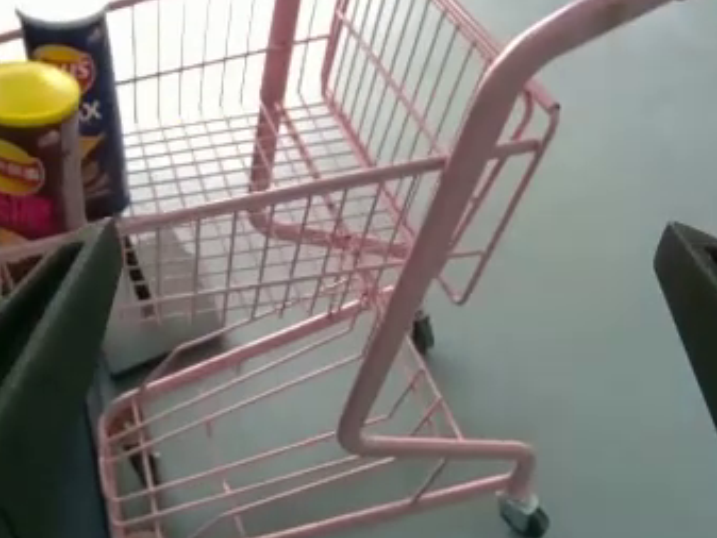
Operator: Taking depth into account, what's the distance between the spot at <667, 88> and the spot at <586, 73>? Use a full sentence.
Robot: The distance of the spot at <667, 88> from the spot at <586, 73> is about 0.22 meters.
Operator: How far from the camera would you say the spot at <9, 215> is? Use a full sentence.
Robot: The estimated depth of the spot at <9, 215> from the camera is 0.48 meters.
Operator: From where this photo was taken, how far away is the spot at <98, 118>? Use a full sentence.
Robot: The depth of the spot at <98, 118> is 0.59 meters.
